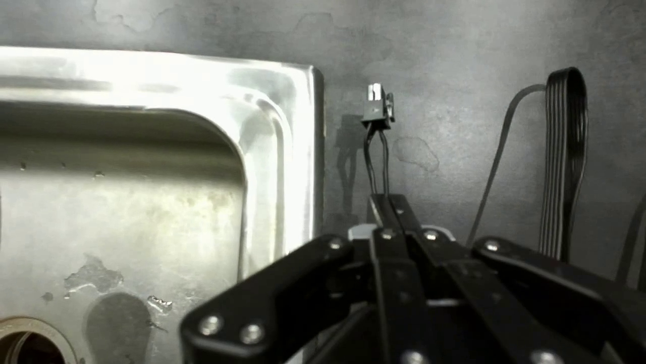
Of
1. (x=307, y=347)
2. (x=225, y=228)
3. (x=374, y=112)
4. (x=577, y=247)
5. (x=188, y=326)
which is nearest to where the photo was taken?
(x=188, y=326)

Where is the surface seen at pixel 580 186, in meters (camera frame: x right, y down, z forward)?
(0.152, 0.003, 0.220)

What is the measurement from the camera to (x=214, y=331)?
3.27 inches

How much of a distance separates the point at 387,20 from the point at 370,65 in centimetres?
3.0

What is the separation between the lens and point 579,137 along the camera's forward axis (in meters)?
0.221

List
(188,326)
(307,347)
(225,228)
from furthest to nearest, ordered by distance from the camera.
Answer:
(225,228) > (307,347) > (188,326)

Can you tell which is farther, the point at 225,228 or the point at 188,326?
the point at 225,228

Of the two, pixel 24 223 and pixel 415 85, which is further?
pixel 24 223

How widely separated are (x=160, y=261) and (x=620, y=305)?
350 mm

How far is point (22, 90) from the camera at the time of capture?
0.771 ft

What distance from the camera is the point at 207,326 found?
85 millimetres

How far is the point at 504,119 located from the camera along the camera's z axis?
223mm

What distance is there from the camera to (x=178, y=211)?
13.98 inches

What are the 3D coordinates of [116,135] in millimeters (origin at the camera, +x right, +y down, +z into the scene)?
(-174, -39, 313)

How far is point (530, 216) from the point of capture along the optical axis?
220 mm

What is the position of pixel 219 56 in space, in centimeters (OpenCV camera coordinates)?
(-6.5, -7.8, 23.0)

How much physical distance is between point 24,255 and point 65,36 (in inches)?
9.45

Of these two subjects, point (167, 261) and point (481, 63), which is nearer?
point (481, 63)

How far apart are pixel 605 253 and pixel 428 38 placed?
165 millimetres

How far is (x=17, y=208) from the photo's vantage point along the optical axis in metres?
0.361

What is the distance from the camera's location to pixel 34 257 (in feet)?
1.177

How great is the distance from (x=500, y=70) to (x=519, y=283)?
15.8 centimetres

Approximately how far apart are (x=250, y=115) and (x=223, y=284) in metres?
0.192
